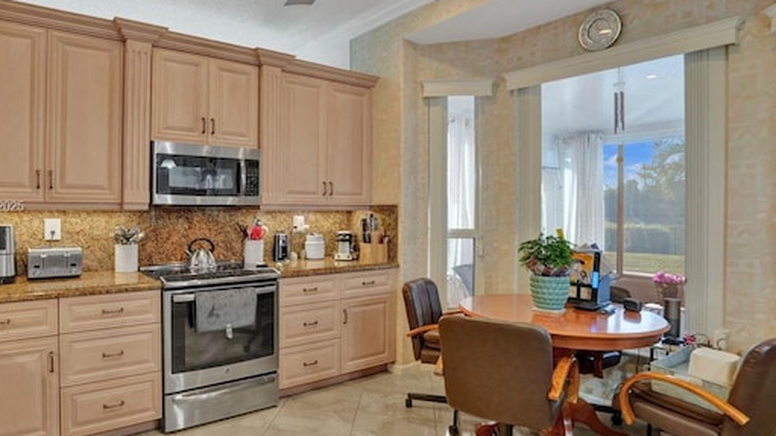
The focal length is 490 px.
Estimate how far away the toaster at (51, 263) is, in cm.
296.7
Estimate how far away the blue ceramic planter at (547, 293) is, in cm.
278.7
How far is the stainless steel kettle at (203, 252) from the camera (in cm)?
348.2
